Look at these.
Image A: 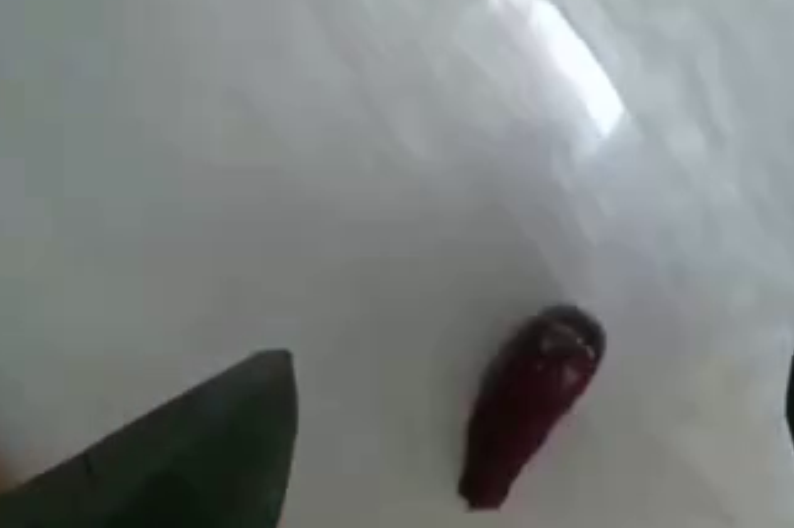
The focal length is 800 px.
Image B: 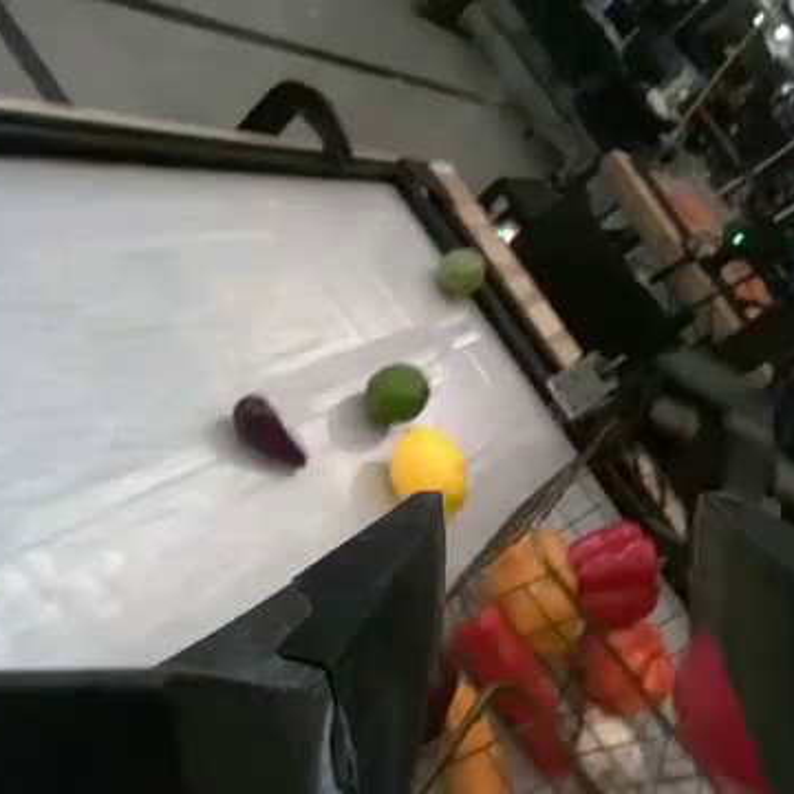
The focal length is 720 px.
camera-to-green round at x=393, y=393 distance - 52.8 cm.
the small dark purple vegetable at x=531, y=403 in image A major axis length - 5.6 cm.
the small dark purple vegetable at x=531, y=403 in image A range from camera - 19.5 cm.
